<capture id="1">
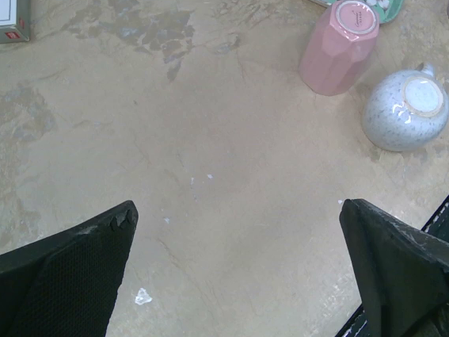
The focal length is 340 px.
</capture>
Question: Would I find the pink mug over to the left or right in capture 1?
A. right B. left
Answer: A.

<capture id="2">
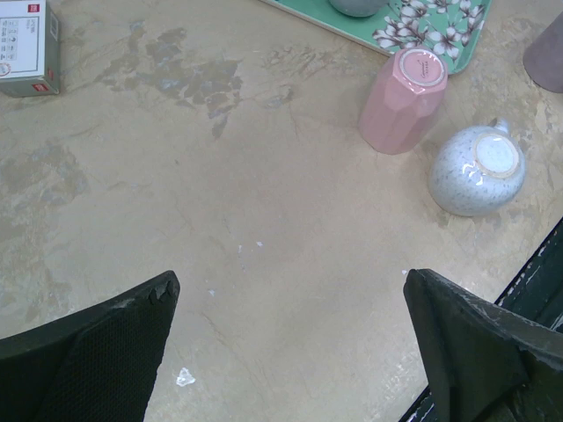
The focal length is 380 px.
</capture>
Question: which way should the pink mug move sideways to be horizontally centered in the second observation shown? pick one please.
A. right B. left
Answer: B.

